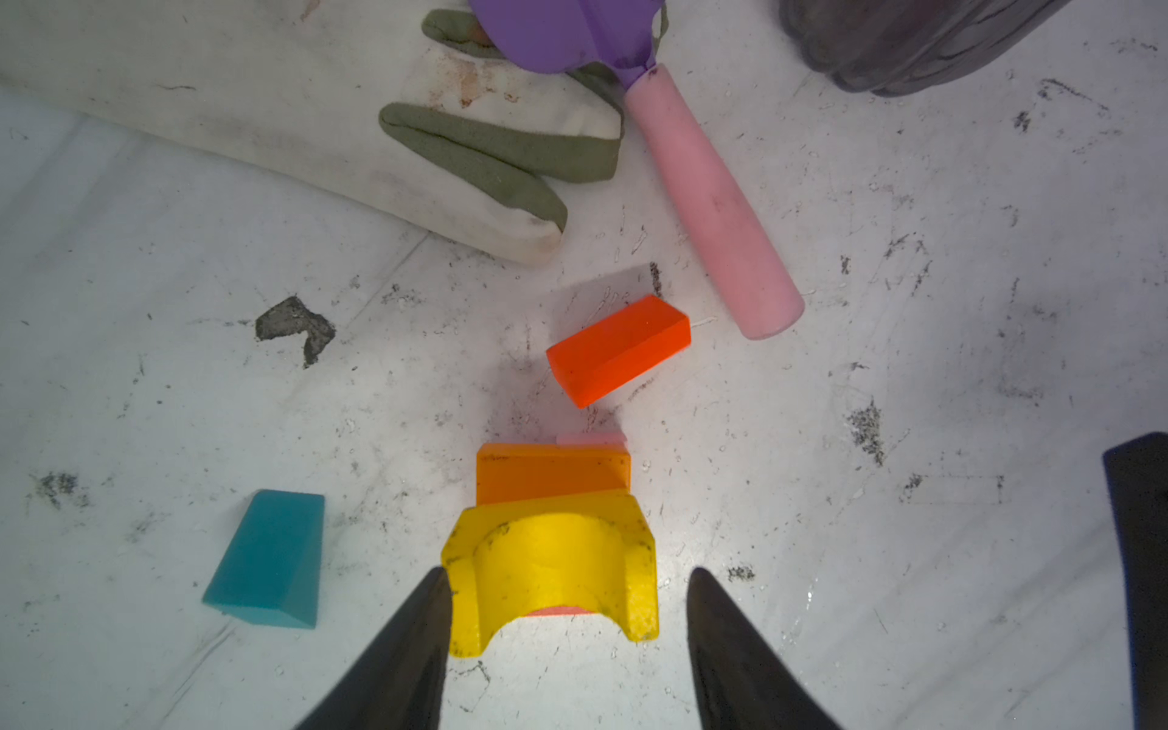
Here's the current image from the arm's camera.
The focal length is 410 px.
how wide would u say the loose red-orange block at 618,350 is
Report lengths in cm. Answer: Roughly 2.7 cm.
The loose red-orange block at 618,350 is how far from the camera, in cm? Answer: Roughly 15.2 cm.
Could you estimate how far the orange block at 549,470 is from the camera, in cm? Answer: Roughly 15.3 cm.
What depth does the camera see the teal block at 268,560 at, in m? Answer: Roughly 0.163 m.
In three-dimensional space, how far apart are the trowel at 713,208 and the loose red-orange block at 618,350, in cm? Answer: Roughly 5.9 cm.
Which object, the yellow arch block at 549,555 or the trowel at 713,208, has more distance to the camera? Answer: The trowel.
